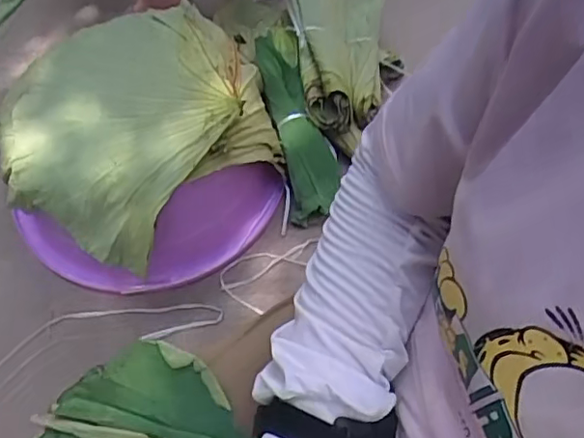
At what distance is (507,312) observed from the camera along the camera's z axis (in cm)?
25.9

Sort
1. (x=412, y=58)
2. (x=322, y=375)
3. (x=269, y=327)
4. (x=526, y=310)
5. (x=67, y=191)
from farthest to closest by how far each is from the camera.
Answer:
(x=412, y=58) → (x=67, y=191) → (x=269, y=327) → (x=322, y=375) → (x=526, y=310)

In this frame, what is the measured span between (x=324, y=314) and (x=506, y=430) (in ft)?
0.484

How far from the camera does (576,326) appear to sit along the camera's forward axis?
0.772 feet

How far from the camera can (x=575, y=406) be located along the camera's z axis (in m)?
0.233

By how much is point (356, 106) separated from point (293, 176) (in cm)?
15.5

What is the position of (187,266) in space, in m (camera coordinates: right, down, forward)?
(-0.162, 0.074, 0.938)

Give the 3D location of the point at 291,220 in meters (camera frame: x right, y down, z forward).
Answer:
(-0.002, 0.002, 0.988)

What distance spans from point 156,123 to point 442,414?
58.8 centimetres

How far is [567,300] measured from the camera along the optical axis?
236 millimetres

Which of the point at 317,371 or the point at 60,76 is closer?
the point at 317,371

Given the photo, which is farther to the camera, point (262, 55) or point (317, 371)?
point (262, 55)

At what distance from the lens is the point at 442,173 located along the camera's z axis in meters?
0.360

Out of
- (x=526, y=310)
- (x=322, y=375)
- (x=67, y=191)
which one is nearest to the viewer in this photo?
(x=526, y=310)

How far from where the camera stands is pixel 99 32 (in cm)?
90.0

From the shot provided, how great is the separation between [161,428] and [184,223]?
474 mm

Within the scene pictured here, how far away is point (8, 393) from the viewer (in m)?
0.877

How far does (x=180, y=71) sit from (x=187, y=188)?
17.1 centimetres

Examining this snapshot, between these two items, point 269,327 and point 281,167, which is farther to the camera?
point 281,167

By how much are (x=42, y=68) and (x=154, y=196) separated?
31.5 centimetres

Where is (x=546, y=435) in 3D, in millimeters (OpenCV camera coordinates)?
(104, 88, 248)

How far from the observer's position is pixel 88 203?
2.730ft

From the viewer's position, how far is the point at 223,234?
948 millimetres
